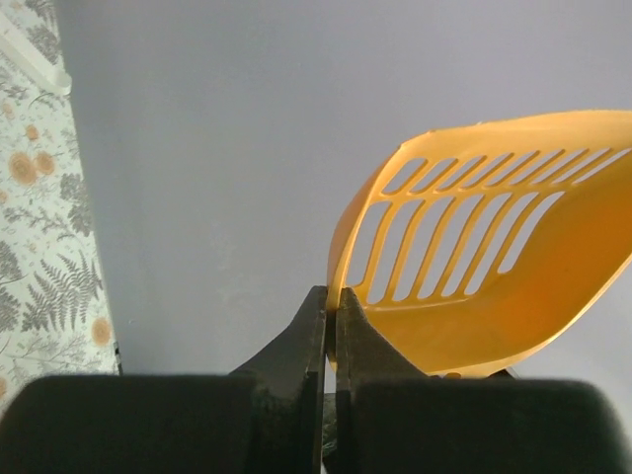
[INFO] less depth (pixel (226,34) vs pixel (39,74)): Pixel (39,74)
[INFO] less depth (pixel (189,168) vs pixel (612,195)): Pixel (612,195)
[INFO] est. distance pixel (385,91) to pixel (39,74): 18.6 in
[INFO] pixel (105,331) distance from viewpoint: 24.7 in
